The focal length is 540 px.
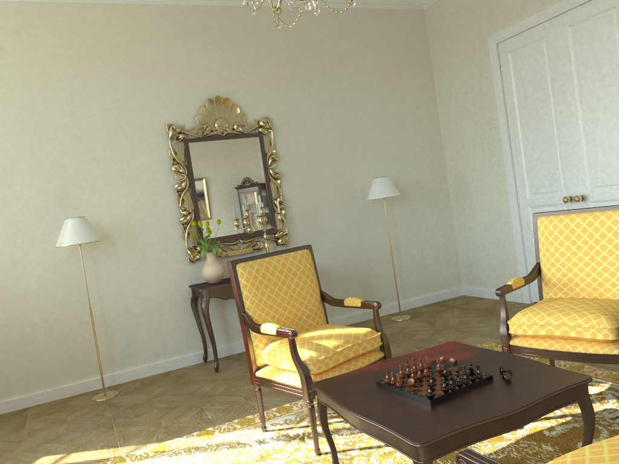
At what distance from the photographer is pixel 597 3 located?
4.49 metres

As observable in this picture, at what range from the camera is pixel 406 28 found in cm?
633

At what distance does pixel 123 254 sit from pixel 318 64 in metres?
2.87

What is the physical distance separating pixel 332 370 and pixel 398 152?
12.4 ft

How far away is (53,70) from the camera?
4.77 metres

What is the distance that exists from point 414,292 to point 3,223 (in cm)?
429

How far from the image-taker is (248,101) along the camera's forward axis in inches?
217

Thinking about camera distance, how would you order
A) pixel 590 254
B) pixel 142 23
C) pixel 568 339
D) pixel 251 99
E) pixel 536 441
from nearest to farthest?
pixel 536 441 < pixel 568 339 < pixel 590 254 < pixel 142 23 < pixel 251 99

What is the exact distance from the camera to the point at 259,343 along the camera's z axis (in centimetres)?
330

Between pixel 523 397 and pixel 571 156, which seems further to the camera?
pixel 571 156

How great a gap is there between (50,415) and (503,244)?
15.3 feet

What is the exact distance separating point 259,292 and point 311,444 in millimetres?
942

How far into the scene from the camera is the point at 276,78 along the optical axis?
5643 mm

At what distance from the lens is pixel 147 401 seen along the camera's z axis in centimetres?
429

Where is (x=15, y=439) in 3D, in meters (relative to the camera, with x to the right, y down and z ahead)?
(-2.13, 1.50, 3.88)

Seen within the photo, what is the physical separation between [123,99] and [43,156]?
0.87 metres

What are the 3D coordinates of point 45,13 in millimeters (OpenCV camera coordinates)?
(-2338, -1936, 4750)

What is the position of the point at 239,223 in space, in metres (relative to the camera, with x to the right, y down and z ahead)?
(-0.70, -0.09, 5.39)

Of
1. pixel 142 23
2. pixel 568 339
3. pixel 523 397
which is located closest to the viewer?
pixel 523 397

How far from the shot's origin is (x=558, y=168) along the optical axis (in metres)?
5.09

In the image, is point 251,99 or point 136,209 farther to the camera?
point 251,99

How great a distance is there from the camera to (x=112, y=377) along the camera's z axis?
16.1 feet

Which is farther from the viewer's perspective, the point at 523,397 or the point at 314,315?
the point at 314,315
